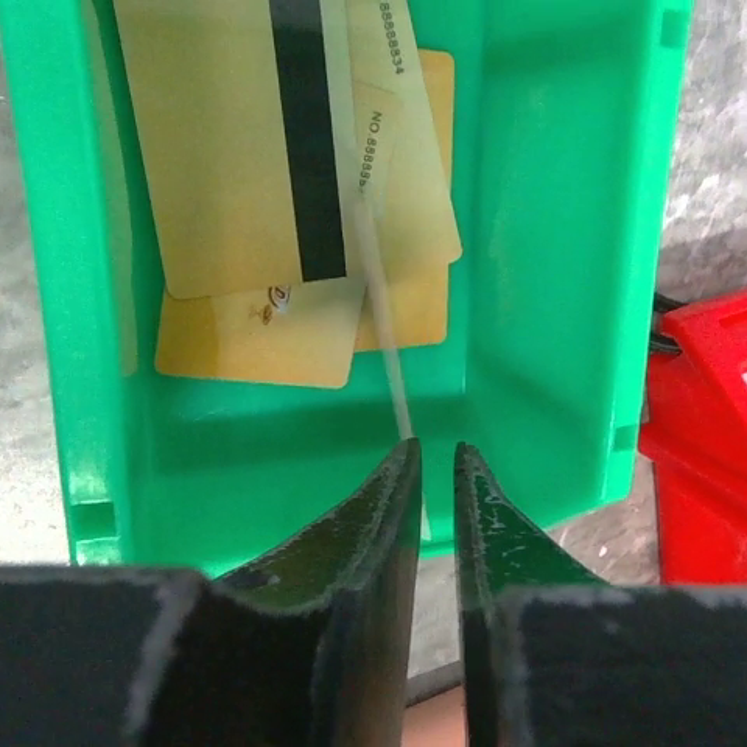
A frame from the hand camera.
Prompt: Which gripper side, left or right, should face away from the tan card @ (249, 159) for a sideways push, as the camera sees it?
Response: right

Prompt: Suppose the tan card @ (249, 159) gets bumped leftward in the photo. Does that move it toward the centre?
Response: no

